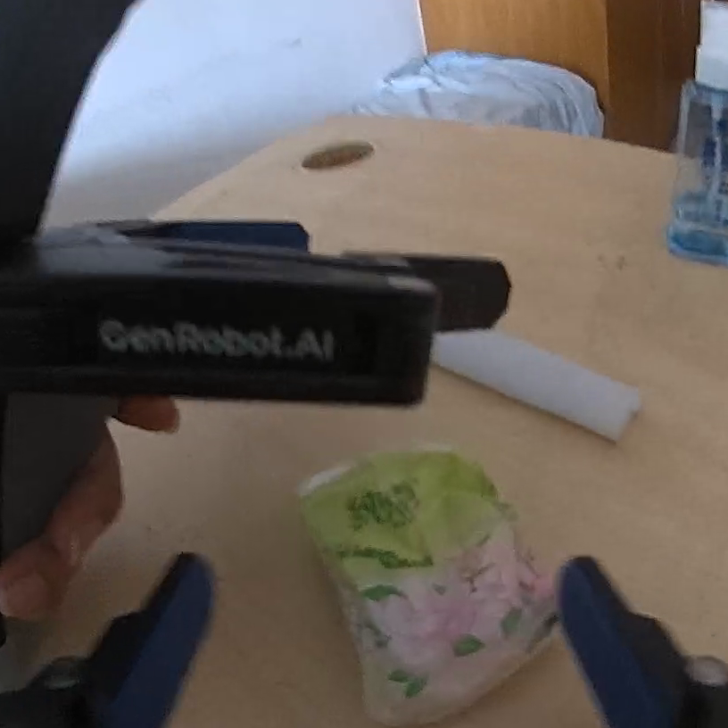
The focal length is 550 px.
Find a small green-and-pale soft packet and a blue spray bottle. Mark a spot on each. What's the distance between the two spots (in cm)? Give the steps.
Small green-and-pale soft packet: at (450, 604), depth: about 12.4 cm
Blue spray bottle: at (707, 210), depth: about 21.2 cm
Difference across the image: about 19.7 cm
Depth difference = 21.2 - 12.4 = 8.8 cm
Distance = sqrt(difference across the image^2 + depth difference^2) = sqrt(19.7^2 + 8.8^2) = 21.6 cm
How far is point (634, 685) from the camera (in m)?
0.072
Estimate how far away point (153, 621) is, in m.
0.082
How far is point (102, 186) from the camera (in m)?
0.899
